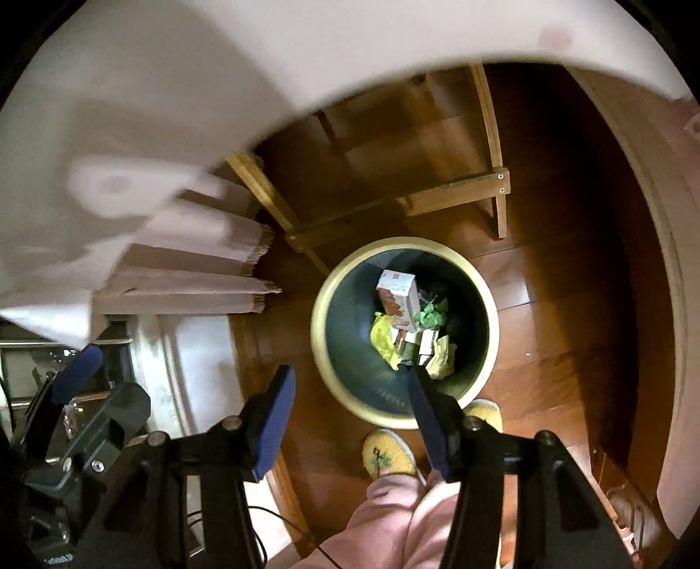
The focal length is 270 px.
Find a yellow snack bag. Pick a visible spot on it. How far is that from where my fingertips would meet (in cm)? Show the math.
Where the fingertips would meet: pixel (353, 375), depth ≈ 12.9 cm
Yellow snack bag: pixel (382, 339), depth ≈ 47.9 cm
Forward = object depth - fingertip depth = 47.9 - 12.9 = 35.0 cm
Right of the fingertips ≈ 5.5 cm
Down from the fingertips ≈ 3.3 cm
Total distance = √(forward² + right² + down²) = √(35.0² + 5.5² + 3.3²) = 35.6 cm
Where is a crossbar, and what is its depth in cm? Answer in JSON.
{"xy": [455, 193], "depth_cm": 38.4}
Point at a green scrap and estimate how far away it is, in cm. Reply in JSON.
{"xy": [431, 315], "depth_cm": 44.7}
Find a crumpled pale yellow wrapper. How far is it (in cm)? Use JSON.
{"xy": [444, 359], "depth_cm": 42.6}
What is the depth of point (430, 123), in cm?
54.7
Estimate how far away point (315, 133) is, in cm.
67.4
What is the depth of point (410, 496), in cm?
40.0
